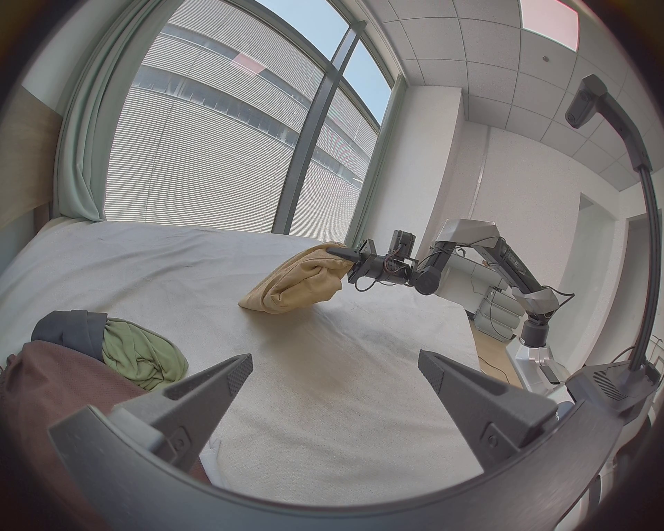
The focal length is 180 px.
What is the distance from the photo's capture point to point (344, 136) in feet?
5.56

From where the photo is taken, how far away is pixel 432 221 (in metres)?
2.01

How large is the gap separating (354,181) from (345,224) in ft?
1.84

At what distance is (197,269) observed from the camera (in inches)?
18.38

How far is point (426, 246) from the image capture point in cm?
220.8

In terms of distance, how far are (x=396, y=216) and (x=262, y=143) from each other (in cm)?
163.3

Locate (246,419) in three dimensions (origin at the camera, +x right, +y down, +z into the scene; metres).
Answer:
(-0.110, 0.198, 0.172)

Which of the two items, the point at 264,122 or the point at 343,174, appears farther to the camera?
the point at 343,174

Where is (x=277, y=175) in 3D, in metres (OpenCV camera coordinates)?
(-0.455, -0.755, 1.368)

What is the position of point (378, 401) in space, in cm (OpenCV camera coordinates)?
(8.1, 23.7, 26.0)

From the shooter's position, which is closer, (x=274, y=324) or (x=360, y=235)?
(x=274, y=324)

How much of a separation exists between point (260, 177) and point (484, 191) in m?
2.91

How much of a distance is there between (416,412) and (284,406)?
232 mm

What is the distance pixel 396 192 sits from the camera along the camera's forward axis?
201.9 centimetres

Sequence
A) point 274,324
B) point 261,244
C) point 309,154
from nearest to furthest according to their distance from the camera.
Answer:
point 274,324
point 261,244
point 309,154

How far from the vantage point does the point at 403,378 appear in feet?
1.08

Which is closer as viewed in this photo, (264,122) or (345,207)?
(264,122)

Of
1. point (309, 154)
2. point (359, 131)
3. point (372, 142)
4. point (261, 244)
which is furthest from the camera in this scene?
point (372, 142)

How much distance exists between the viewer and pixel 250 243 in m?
0.92

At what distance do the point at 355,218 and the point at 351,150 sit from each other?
2.675 ft

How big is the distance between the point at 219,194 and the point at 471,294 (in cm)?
319.0

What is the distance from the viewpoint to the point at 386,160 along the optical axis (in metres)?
2.02

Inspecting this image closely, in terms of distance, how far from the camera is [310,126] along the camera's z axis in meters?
1.30
